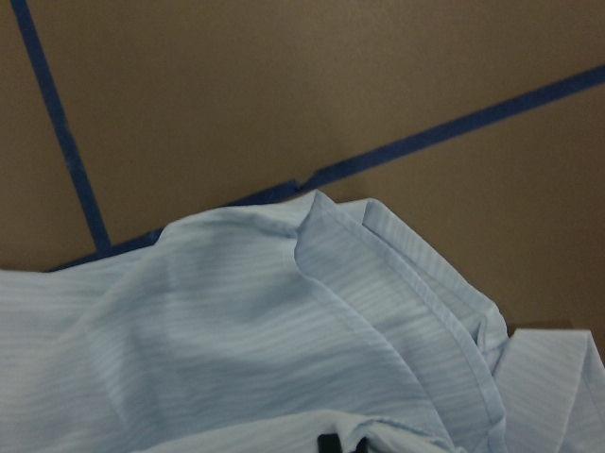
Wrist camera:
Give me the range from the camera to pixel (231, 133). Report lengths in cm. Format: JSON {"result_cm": 26.4}
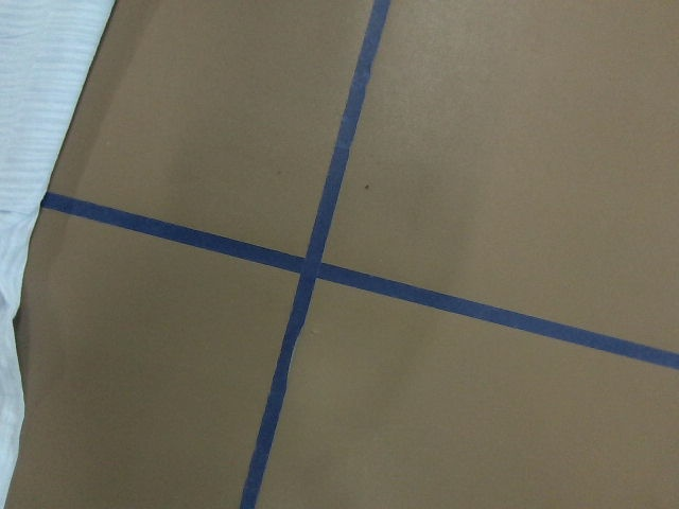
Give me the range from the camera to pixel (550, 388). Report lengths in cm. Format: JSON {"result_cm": 30.8}
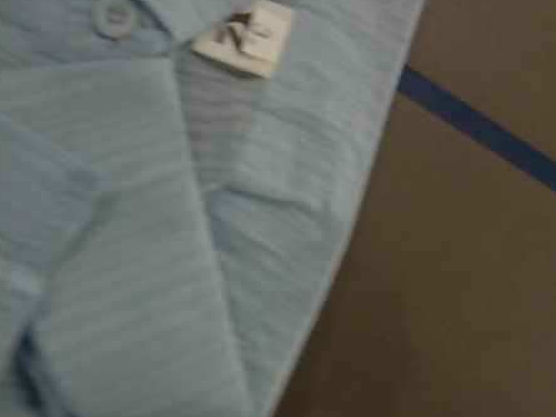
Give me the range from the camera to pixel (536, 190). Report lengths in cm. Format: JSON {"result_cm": 21.0}
